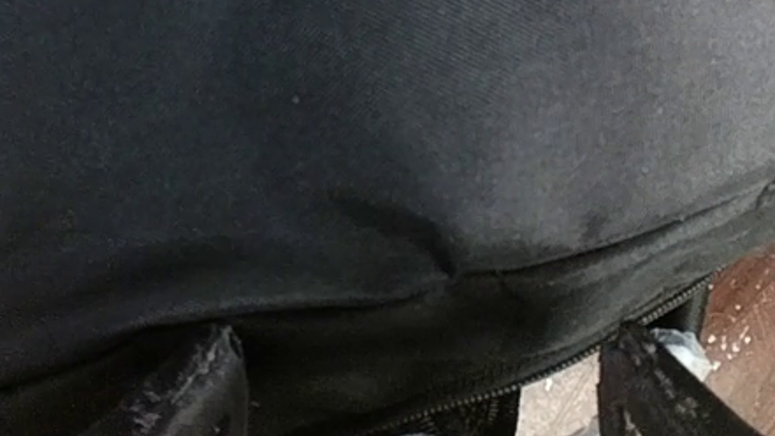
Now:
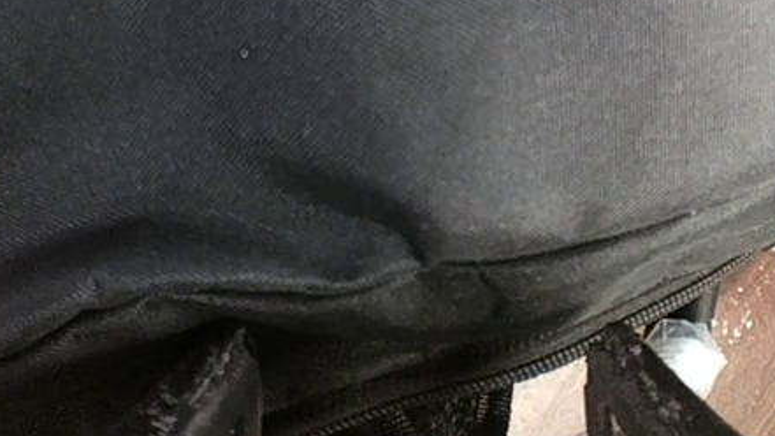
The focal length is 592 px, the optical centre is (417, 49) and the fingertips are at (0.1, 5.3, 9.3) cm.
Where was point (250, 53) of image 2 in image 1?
[301, 99]
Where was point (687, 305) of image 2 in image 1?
[676, 310]
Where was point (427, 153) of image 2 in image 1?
[452, 177]
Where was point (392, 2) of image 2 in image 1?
[418, 53]
